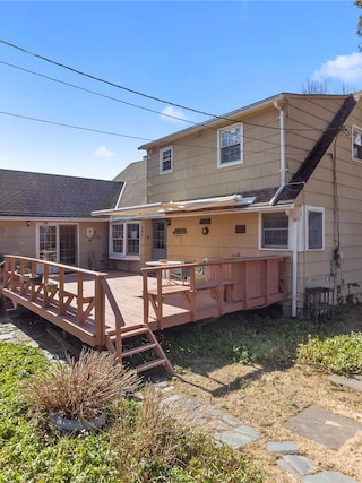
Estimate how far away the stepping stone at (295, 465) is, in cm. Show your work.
Edges: (281, 456), (311, 471)
True size: about 31.3 cm
Size in pixels = sqrt((311 - 281)^2 + (471 - 456)^2) = 34 px
Focal length: about 330 px
Distance = focal length * true size / size in pixels = 330 * 31.3 / 34 = 303.8 cm
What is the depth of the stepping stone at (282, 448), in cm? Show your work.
Edges: (266, 447), (298, 448)
True size: about 32.2 cm
Size in pixels = sqrt((298 - 266)^2 + (448 - 447)^2) = 32 px
Distance = focal length * true size / size in pixels = 330 * 32.2 / 32 = 332.1 cm
